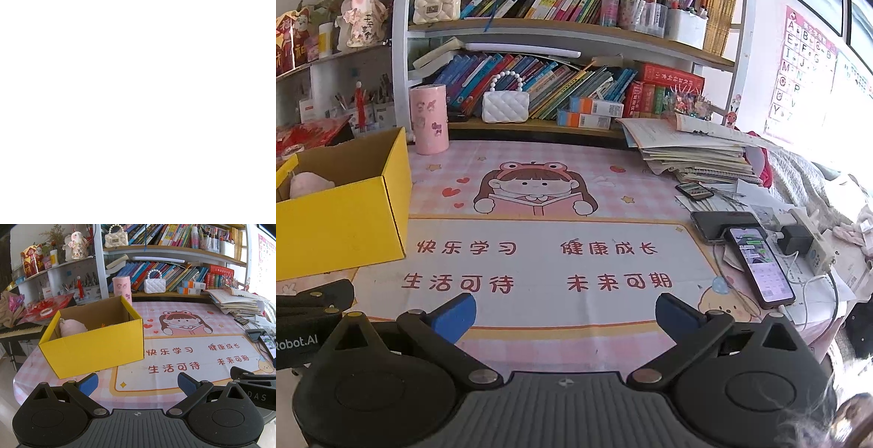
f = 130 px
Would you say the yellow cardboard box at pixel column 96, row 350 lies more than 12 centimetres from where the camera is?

Yes.

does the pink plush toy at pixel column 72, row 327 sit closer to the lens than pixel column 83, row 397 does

No.

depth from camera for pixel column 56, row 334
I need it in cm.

Around 33 centimetres.

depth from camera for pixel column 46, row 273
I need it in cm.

Around 83 centimetres.

